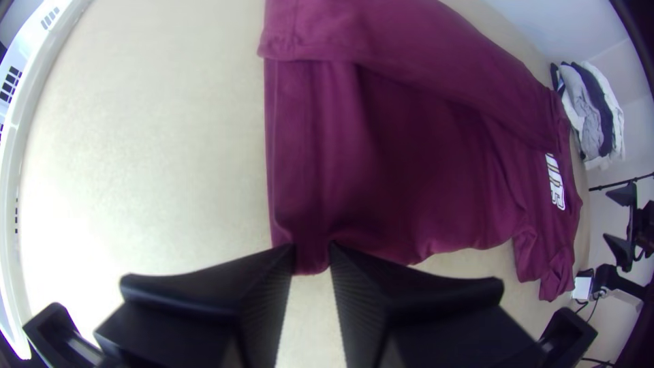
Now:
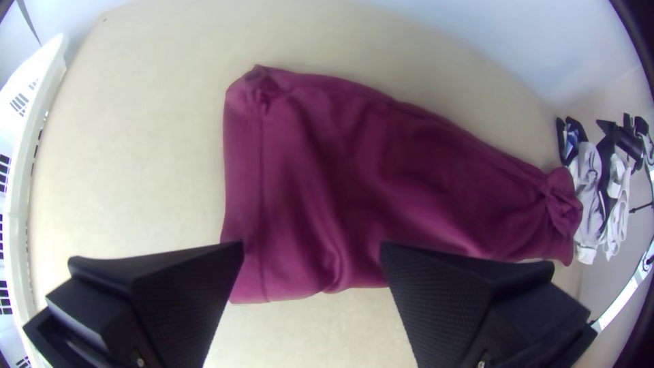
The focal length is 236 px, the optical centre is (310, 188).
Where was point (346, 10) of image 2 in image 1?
out of view
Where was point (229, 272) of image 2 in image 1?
on the gripper
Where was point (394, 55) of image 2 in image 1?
out of view
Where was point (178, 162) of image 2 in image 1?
out of view
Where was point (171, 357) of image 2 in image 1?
on the gripper
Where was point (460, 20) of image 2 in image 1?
out of view
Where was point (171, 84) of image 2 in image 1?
out of view
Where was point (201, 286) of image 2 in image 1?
on the gripper
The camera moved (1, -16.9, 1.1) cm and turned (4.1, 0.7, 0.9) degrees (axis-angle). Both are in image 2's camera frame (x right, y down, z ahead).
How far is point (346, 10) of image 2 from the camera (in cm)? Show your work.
Match in image 1: out of view, so can't triangulate
Depth by eye ≈ 22.3 cm
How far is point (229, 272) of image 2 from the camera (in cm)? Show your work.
Match in image 1: it moves with the camera, so can't triangulate
Depth by eye ≈ 9.3 cm
